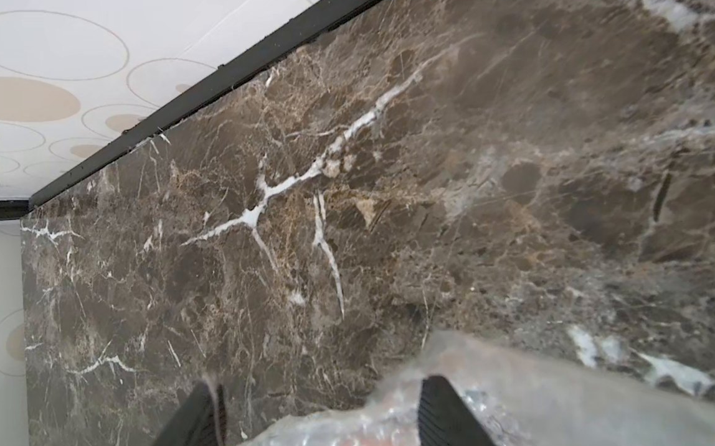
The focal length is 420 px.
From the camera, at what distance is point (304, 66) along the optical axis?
0.26 meters

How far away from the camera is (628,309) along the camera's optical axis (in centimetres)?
17.7

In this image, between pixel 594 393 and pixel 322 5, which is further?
pixel 322 5

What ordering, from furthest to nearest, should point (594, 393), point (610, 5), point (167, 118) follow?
1. point (167, 118)
2. point (594, 393)
3. point (610, 5)

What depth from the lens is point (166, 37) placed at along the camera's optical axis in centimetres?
30.2

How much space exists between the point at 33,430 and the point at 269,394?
22.90 inches

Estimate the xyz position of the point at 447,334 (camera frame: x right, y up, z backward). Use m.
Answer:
(0.043, -0.050, -0.223)

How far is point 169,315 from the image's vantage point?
38.3cm

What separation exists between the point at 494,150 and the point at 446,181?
2.7 centimetres

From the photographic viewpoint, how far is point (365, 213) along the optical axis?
0.25 metres

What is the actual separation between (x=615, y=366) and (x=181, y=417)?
16.7 centimetres

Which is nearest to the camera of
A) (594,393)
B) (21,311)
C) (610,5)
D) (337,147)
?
(610,5)

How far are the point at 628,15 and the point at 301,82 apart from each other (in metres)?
0.18

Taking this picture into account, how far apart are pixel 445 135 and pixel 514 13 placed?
6.0 centimetres

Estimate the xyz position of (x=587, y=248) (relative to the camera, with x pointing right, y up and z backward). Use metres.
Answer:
(0.093, -0.008, -0.182)

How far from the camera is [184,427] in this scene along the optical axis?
80 mm

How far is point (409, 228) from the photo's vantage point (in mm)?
230

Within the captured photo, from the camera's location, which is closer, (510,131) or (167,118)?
(510,131)

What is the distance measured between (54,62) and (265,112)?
18.8 centimetres

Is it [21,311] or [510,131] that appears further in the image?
[21,311]

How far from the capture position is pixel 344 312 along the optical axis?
0.26m

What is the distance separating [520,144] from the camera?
193mm

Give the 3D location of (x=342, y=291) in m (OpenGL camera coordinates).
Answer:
(-0.010, -0.037, -0.261)
